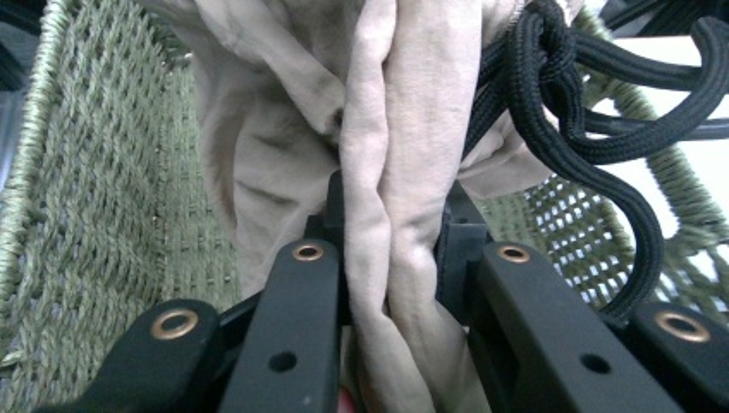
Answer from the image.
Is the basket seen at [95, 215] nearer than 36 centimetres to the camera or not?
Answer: Yes
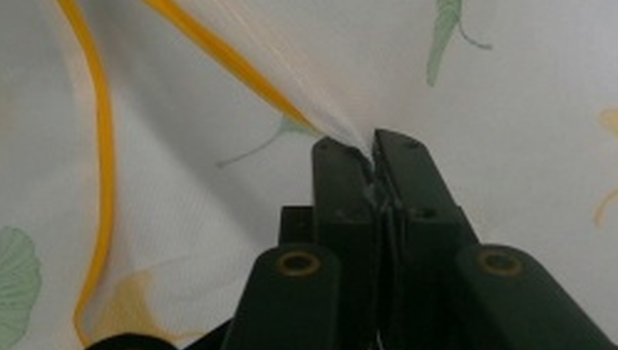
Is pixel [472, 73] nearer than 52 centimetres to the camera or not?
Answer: Yes
